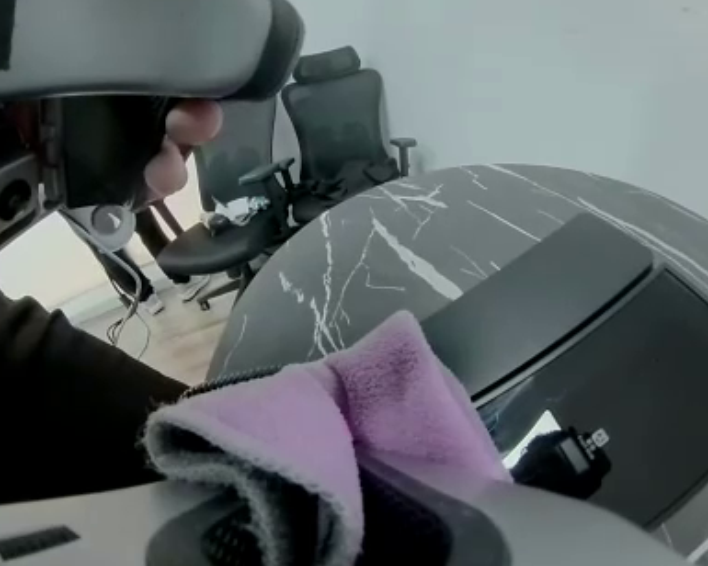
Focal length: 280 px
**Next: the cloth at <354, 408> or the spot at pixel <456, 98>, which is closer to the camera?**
the cloth at <354, 408>

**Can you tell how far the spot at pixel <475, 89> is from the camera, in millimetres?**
~793 millimetres

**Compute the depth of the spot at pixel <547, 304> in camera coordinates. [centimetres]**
~11 centimetres

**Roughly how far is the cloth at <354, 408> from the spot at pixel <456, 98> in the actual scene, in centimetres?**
~112 centimetres

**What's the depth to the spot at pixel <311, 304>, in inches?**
~10 inches

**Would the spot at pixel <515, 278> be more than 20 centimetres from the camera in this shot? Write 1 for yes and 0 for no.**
0

